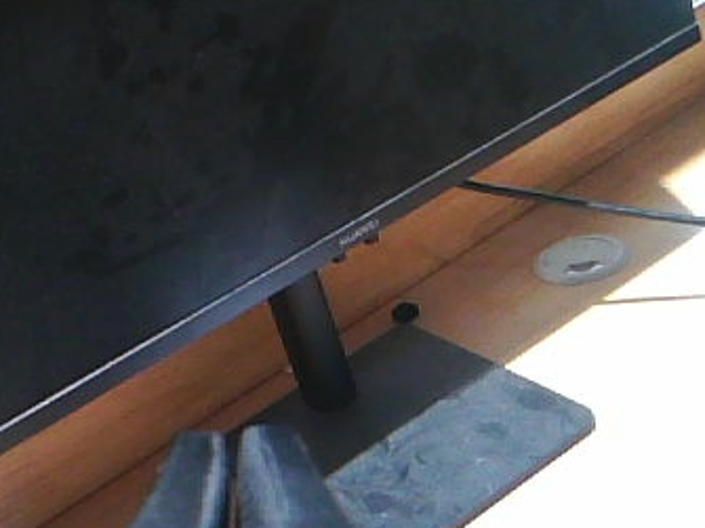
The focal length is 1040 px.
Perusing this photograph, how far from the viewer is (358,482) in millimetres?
611

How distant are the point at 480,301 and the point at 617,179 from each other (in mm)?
185

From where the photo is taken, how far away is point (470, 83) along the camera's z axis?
0.567 m

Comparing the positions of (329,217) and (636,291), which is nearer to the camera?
(329,217)

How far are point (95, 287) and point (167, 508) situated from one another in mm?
386

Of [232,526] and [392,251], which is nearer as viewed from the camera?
[232,526]

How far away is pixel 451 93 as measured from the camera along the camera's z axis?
56.1 centimetres

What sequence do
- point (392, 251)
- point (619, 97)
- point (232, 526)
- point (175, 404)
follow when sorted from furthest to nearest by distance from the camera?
point (619, 97), point (392, 251), point (175, 404), point (232, 526)

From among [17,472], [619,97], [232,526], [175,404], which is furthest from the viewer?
[619,97]

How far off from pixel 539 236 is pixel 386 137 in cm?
30.6

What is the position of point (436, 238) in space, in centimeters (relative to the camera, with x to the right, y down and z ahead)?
(6.3, -1.9, 80.6)

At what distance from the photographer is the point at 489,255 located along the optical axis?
0.812m

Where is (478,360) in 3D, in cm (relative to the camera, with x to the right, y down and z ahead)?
(8.0, 6.2, 68.6)

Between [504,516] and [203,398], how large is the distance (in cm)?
23.6

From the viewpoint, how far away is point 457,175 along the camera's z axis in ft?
1.885

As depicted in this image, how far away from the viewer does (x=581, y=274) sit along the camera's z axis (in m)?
0.757

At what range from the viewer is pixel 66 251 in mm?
456

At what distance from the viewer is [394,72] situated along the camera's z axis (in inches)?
21.15

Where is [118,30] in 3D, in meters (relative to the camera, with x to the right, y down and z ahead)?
(-0.103, -0.104, 0.449)

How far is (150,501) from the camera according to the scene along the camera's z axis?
9.6 centimetres

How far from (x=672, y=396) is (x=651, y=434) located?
3.5cm

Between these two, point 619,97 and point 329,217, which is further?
point 619,97

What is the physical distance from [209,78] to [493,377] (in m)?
0.288
